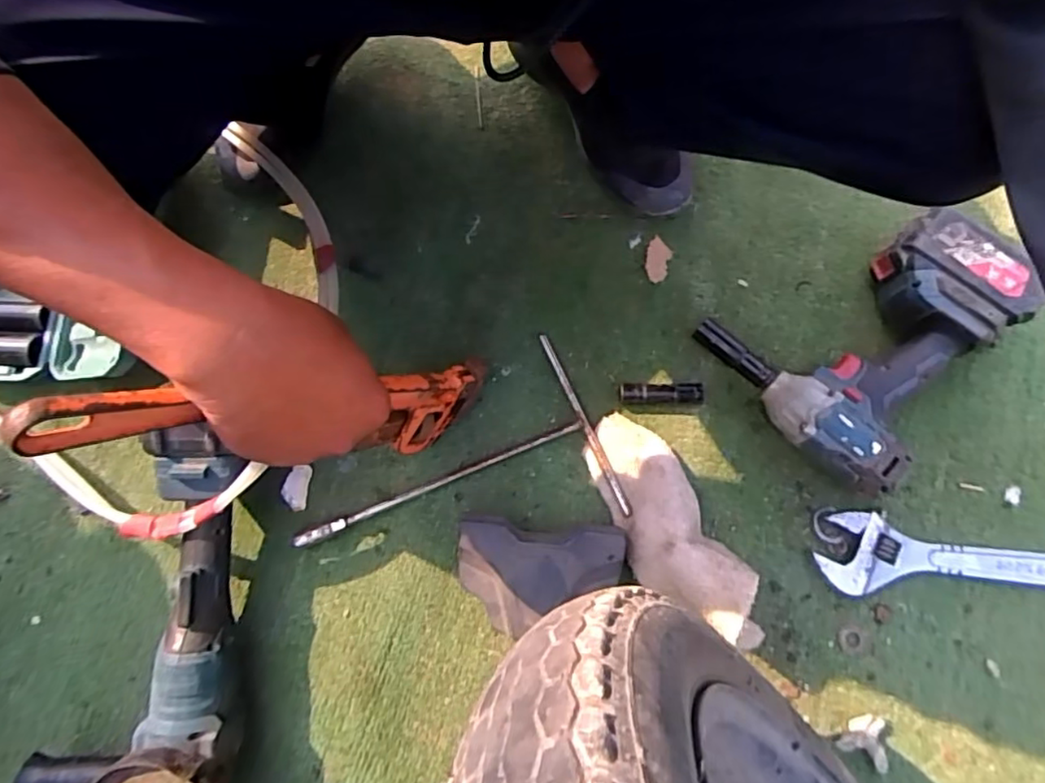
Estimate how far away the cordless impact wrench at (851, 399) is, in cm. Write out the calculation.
Edge pixels: (964, 212), (781, 435)
Real size across the line of sight ≈ 26.4 cm
Apparent size = √((964 - 781)² + (435 - 212)²) = 288 px
Focal length ≈ 620 px
Distance from the camera = focal length × real size / apparent size = 620 × 26.4 / 288 = 56.8 cm
